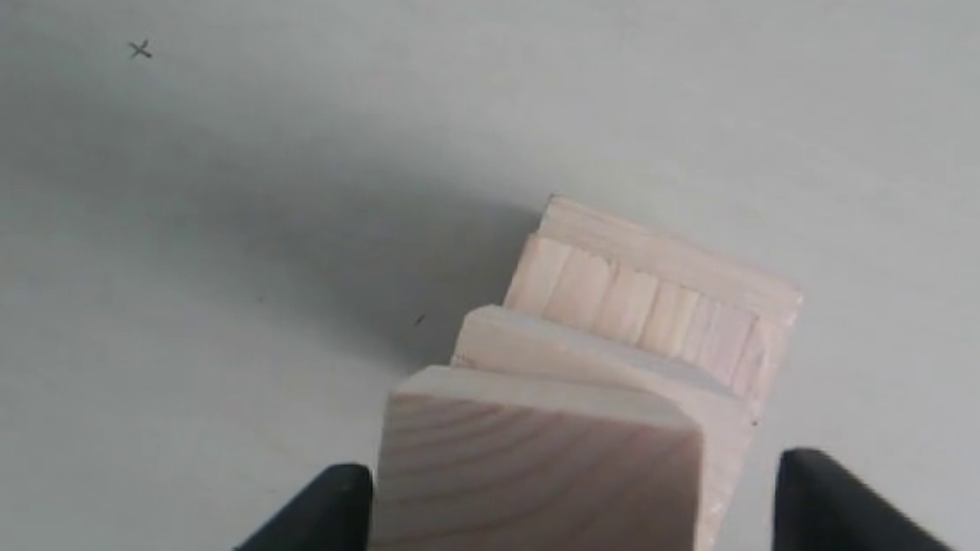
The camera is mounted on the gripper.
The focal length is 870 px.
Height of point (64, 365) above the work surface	0.000 m
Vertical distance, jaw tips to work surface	0.210 m
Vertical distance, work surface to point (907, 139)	0.000 m
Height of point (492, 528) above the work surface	0.230 m
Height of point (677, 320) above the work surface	0.139 m
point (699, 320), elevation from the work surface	0.138 m
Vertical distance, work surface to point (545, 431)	0.229 m
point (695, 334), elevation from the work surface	0.139 m
